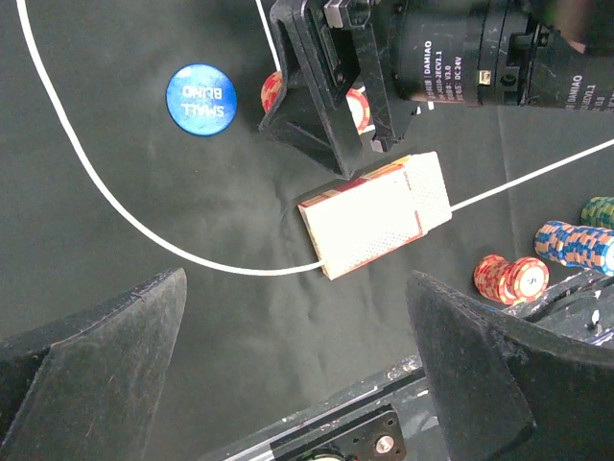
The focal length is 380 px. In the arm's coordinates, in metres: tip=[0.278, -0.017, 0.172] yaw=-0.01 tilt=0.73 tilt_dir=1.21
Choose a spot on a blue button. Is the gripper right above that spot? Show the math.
Blue button: at (201, 93)
Going straight down, the gripper lands at: (238, 219)
Offset right in the picture ≈ -0.025 m
Offset up in the picture ≈ 0.093 m
Picture right, in the arm's axes = (cos(yaw), sin(yaw)) = (cos(-0.01), sin(-0.01)) = (1.000, -0.010)
Picture up, in the arm's axes = (-sin(yaw), cos(yaw)) = (0.010, 1.000)
Move = offset right × picture right + offset up × picture up = -0.025 × (1.000, -0.010) + 0.093 × (0.010, 1.000) = (-0.024, 0.093) m
New position = tip + move = (0.278, -0.017) + (-0.024, 0.093) = (0.254, 0.076) m
Distance to move = √((-0.024)² + 0.093²) = 0.096 m
Lined up (within 0.02 m)? 0.096 ≥ 0.02, so no
